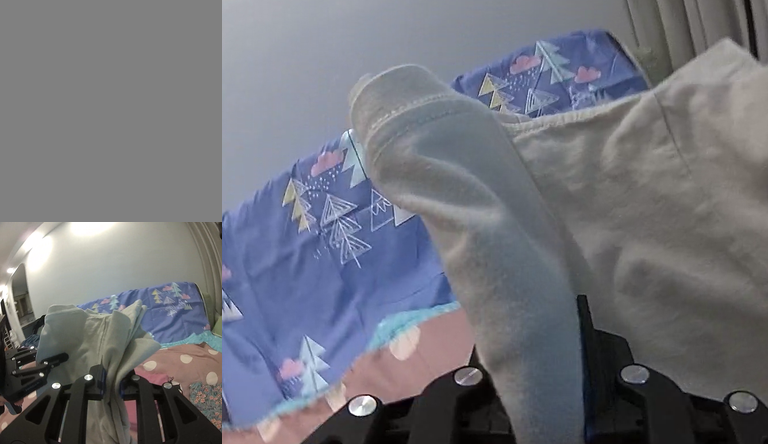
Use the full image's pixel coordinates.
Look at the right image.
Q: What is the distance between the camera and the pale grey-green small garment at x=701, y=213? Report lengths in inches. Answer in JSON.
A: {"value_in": 5.2}
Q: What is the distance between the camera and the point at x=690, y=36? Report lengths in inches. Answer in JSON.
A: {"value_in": 39.1}
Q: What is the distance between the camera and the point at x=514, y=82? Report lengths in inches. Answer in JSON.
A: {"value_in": 35.9}
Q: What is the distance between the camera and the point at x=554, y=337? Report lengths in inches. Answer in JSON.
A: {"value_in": 3.1}
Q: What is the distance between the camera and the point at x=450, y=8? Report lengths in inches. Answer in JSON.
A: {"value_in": 37.3}
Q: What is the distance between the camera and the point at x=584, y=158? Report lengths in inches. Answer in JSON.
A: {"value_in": 6.3}
